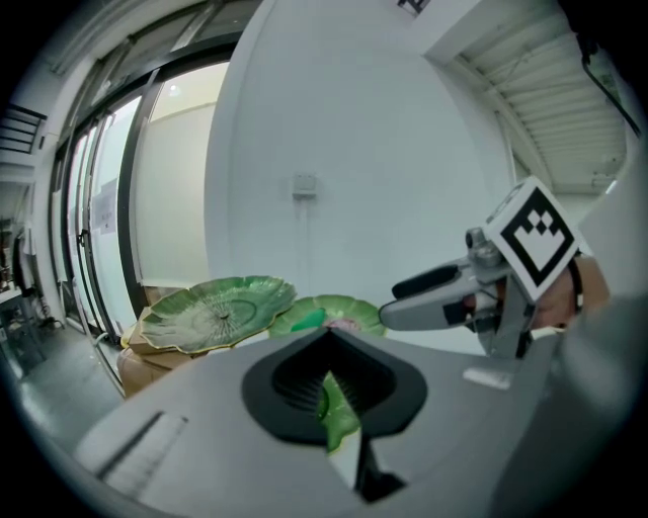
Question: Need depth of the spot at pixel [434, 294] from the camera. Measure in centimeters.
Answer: 10.8cm.

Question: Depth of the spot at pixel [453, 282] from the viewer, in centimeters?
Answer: 10.8cm.

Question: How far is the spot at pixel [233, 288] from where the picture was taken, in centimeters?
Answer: 20.4cm.

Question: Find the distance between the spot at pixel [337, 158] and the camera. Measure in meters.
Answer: 0.534m.

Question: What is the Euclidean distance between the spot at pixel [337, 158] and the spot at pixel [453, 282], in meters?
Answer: 0.583m.

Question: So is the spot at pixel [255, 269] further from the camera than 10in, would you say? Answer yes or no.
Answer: Yes.

